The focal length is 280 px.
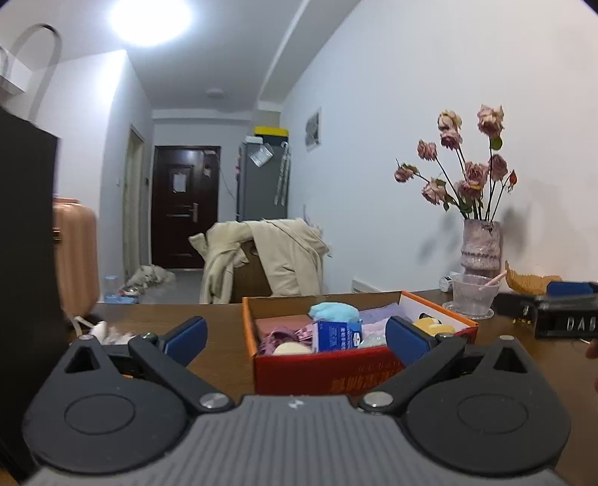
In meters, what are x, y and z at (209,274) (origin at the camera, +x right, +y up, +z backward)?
(-0.363, -0.127, -1.092)

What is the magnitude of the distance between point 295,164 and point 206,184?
2.207 metres

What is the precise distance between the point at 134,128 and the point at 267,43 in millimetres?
2012

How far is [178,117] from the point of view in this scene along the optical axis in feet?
13.139

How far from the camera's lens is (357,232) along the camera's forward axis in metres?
1.686

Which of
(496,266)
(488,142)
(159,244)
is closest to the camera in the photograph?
(496,266)

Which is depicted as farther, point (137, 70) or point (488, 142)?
point (137, 70)

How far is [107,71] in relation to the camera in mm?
1973

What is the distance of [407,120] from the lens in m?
1.174

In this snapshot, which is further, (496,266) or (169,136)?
(169,136)

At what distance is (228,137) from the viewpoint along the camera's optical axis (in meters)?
4.483

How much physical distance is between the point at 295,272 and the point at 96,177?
2241 millimetres

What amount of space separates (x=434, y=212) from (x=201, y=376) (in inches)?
40.72

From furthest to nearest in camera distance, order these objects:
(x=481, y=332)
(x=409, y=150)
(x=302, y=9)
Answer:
(x=302, y=9), (x=409, y=150), (x=481, y=332)

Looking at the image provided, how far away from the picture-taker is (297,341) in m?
0.375

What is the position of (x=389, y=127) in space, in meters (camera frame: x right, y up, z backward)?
(0.469, 0.599, -1.314)

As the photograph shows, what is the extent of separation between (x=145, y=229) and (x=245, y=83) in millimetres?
2728

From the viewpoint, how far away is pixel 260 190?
310.8 centimetres

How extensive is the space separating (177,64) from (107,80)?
886mm

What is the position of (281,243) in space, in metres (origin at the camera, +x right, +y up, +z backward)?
(-0.077, -0.001, -1.216)

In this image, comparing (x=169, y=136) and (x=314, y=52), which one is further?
(x=169, y=136)

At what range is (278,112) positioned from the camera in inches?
143.49

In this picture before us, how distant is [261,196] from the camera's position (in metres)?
3.123
